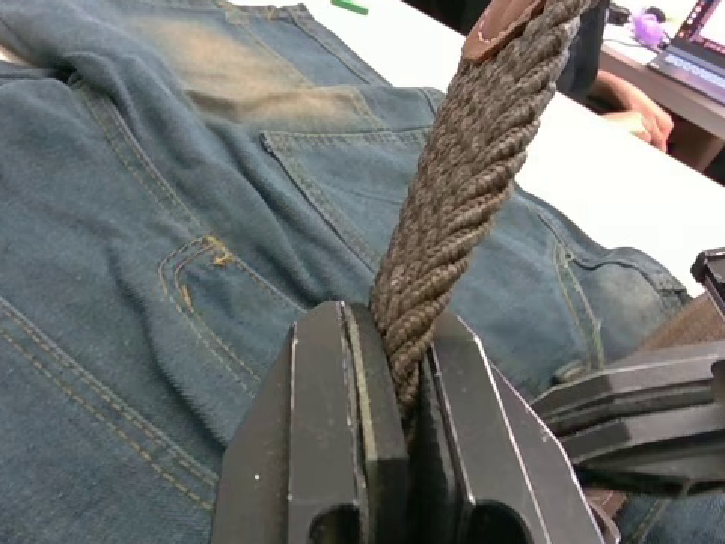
Operator: Give the depth of the spot at (588, 439) relative to the camera. Report lengths in mm. A rough figure will do.
Robot: 151 millimeters
Operator: Check whether the distance from the camera to the spot at (198, 30) exceeds 700 millimeters.
Robot: No
Operator: Camera distance of the spot at (354, 421)? Report lengths in mm. A rough figure will do.
Robot: 64 millimeters
Operator: Tell me whether the spot at (169, 461) is closer to the camera than the spot at (101, 303).
Robot: Yes
Operator: How much more depth does the spot at (143, 207) have than the spot at (26, 246)? Report lengths in mm. A rough figure will do.
Robot: 36 millimeters
